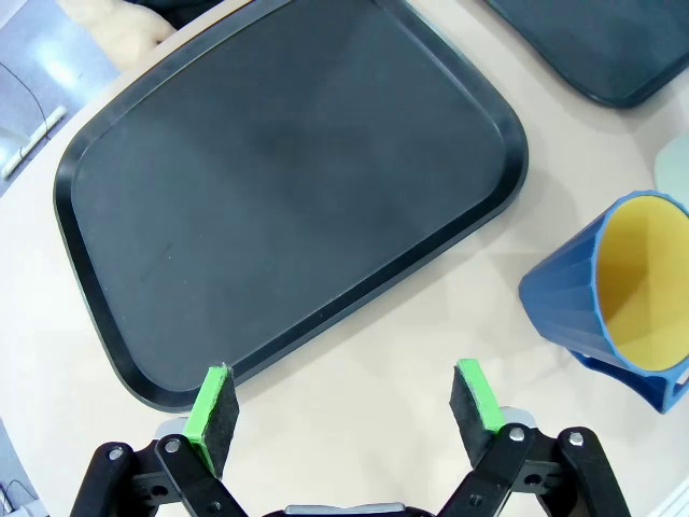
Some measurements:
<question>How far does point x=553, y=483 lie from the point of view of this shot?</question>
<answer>8.4 cm</answer>
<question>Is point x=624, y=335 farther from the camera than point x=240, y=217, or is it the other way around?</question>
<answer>point x=240, y=217</answer>
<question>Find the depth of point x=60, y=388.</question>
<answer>27.2 cm</answer>
